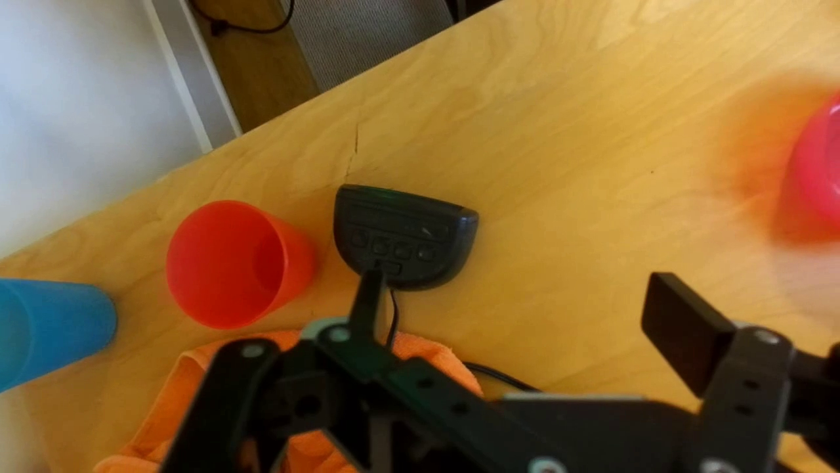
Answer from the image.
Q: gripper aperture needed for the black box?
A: 6.2 cm.
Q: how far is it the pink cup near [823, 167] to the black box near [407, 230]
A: 26.2 cm.
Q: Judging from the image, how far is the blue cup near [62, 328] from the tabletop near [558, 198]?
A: 35.0 cm.
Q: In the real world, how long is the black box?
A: 9.3 cm.
